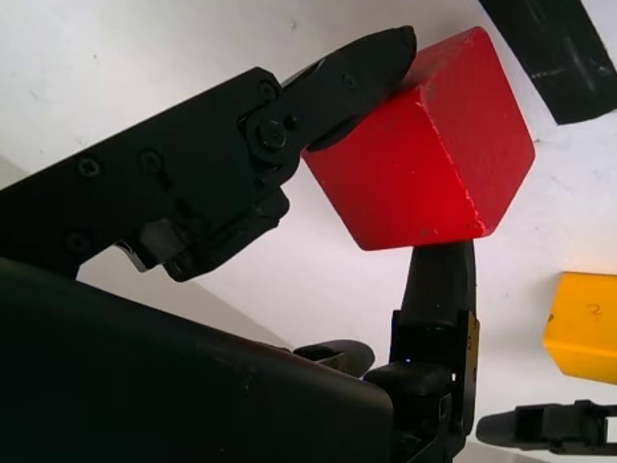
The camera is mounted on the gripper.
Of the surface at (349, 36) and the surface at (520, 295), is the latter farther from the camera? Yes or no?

Yes.

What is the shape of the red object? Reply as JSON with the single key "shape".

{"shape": "cube"}

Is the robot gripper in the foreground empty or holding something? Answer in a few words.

Holding something

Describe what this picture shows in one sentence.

A black robotic gripper grasps a red block above a pale surface, with a yellow block and black strip at the right and part of another black device at the lower right.

